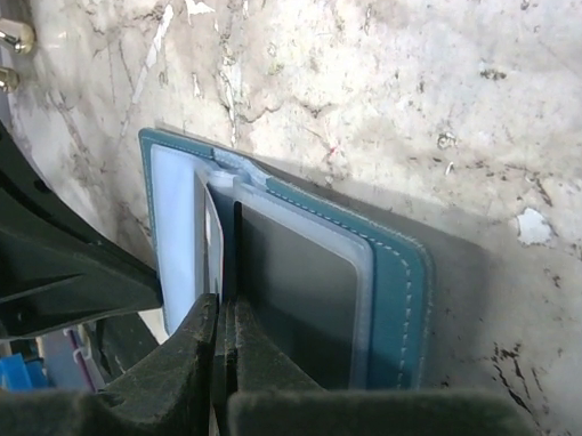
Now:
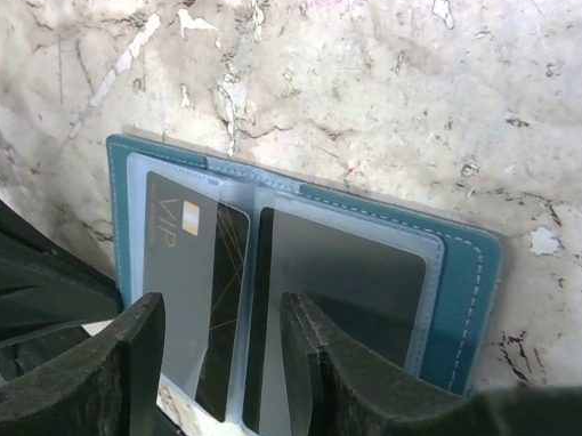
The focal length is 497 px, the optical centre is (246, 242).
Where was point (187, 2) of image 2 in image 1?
out of view
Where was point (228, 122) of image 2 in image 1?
[229, 108]
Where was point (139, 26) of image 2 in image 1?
[159, 19]
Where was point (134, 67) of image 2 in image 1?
[158, 61]
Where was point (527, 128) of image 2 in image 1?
[504, 80]
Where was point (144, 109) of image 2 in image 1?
[168, 101]
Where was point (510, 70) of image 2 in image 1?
[480, 8]
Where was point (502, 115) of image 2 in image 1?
[476, 68]
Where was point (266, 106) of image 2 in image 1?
[257, 87]
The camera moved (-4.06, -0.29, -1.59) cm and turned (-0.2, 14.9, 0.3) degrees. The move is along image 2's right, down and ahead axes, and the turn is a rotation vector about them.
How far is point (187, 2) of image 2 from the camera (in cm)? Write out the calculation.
Same point in image 1: out of view, so can't triangulate
Depth ≈ 17.0 cm
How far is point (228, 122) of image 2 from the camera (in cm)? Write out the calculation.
Same point in image 1: (229, 108)
Lens distortion: small
Corrected for the turn = (229, 108) rotated by (0.2, -14.9, -0.3) degrees = (95, 101)
Shift in x = 95 − 228 = -133 px
Pixels from centre = 95 − 246 = -151 px
Depth = (focal length × move right − pixels from centre × move ahead) ÷ shift = (497 × (-4.06) − (-151) × (-1.59)) ÷ (-133) = (-2017.82 − 240.09) ÷ (-133) = -2257.91 ÷ (-133) = 17.0 cm
